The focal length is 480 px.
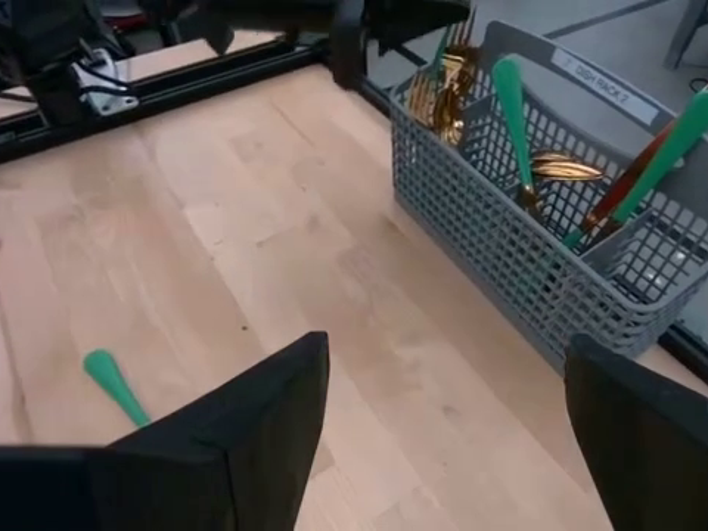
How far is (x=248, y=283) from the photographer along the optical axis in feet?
1.62

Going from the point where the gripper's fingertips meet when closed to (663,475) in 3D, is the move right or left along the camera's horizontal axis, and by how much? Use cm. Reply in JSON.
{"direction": "right", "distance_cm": 2.4}

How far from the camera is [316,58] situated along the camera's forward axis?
78.1 cm

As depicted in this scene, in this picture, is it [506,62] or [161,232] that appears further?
[161,232]

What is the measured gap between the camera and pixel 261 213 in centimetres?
56.2

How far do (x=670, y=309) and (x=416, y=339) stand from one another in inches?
8.25

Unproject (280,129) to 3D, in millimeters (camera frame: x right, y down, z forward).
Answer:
(-99, -190, 675)

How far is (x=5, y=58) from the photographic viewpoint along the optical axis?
22.99 inches

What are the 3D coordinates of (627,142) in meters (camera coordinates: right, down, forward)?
(0.221, -0.100, 0.360)

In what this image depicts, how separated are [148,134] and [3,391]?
378mm

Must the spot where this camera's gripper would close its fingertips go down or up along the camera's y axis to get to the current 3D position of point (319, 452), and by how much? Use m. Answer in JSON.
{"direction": "down", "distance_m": 0.128}

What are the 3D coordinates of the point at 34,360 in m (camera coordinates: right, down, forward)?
(-0.286, 0.086, 0.454)

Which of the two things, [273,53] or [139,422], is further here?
[273,53]

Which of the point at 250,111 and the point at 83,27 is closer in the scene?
the point at 83,27

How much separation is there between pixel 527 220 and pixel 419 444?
0.20m

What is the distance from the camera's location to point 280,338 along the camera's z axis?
44.8 centimetres

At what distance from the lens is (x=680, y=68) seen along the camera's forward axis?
2265 mm

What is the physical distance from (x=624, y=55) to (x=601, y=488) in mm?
2926

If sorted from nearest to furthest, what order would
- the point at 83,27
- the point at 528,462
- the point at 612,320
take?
the point at 612,320 < the point at 528,462 < the point at 83,27

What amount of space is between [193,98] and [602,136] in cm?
57.8

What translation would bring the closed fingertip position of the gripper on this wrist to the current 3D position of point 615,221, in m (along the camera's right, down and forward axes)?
(0.174, -0.052, 0.227)

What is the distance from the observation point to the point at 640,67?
2292 mm

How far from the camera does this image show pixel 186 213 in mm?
572

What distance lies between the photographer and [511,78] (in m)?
0.36

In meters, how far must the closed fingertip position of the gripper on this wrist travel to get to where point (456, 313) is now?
0.35

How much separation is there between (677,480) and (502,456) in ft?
1.07

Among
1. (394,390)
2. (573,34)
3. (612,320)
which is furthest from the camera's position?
(573,34)
